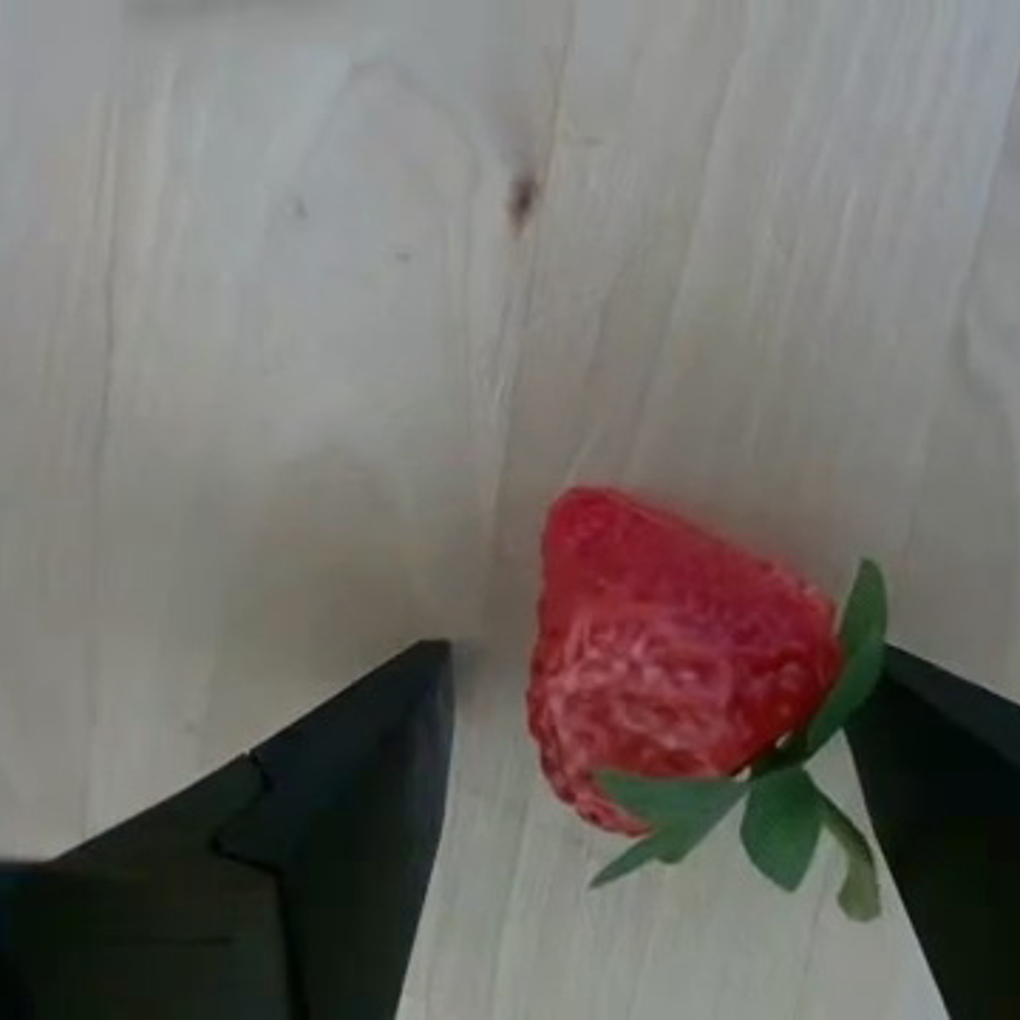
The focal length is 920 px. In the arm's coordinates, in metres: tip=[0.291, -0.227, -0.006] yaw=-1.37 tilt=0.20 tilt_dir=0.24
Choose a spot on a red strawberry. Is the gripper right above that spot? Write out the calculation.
Red strawberry: pixel (664, 695)
Where the gripper would land: (628, 679)
Offset right in the image ~ 0.001 m
Offset up in the image ~ 0.007 m
Image right, in the arm's axes = (cos(yaw), sin(yaw)) = (cos(-1.37), sin(-1.37)) = (0.199, -0.980)
Image up, in the arm's axes = (-sin(yaw), cos(yaw)) = (0.980, 0.199)
Move = offset right * image right + offset up * image up = 0.001 * (0.199, -0.980) + 0.007 * (0.980, 0.199) = (0.007, 0.000) m
New position = tip + move = (0.291, -0.227) + (0.007, 0.000) = (0.298, -0.227) m
Length of the move = sqrt(0.007**2 + 0.000**2) = 0.007 m
Lined up (within 0.02 m)? 0.007 < 0.02, so yes
